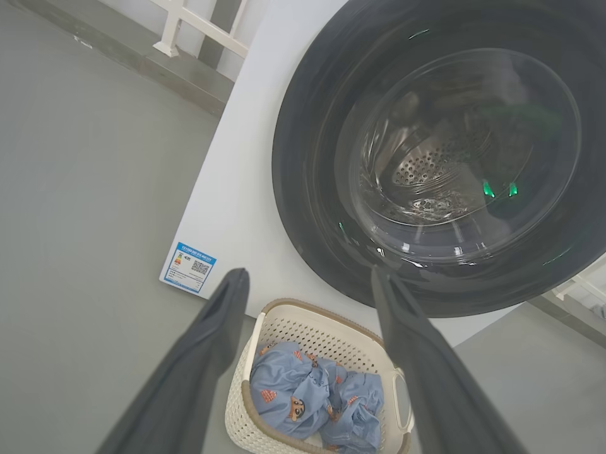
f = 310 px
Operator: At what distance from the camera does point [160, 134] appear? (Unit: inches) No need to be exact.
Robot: roughly 34 in
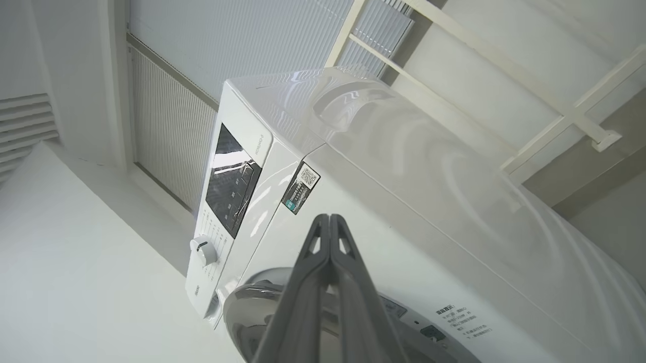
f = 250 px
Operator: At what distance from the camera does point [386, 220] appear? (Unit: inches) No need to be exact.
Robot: roughly 10 in
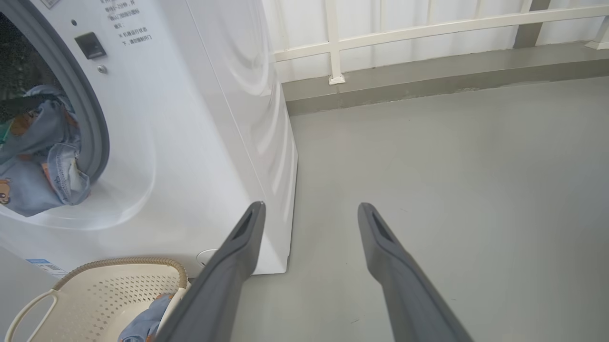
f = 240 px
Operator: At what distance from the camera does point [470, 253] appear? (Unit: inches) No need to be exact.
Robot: roughly 17 in
